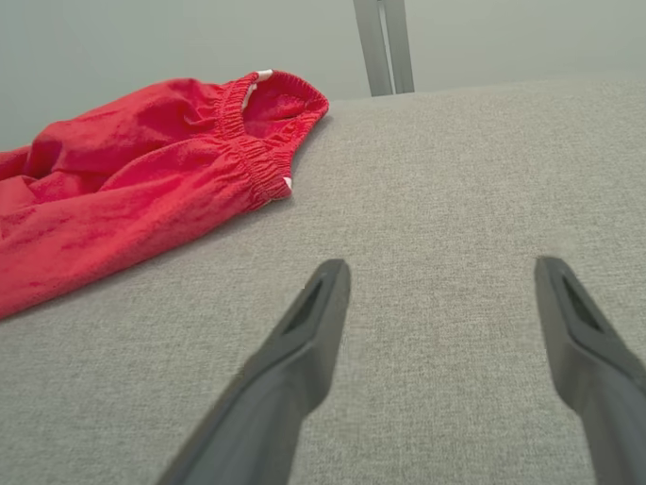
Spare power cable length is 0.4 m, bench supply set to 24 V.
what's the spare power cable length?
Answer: 0.4 m
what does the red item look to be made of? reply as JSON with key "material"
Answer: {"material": "fabric"}
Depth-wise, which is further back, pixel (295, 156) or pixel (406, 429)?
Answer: Pixel (295, 156).
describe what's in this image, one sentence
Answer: A red garment with a gathered elastic edge lies on a grey textured surface at the left, with dark grey gripper fingers in the foreground.
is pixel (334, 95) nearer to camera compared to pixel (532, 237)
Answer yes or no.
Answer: no
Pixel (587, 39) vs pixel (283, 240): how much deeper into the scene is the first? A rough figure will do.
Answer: My estimate is 36 cm.
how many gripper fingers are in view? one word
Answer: Two
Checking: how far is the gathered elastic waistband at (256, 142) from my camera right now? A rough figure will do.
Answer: Its depth is about 33 cm.
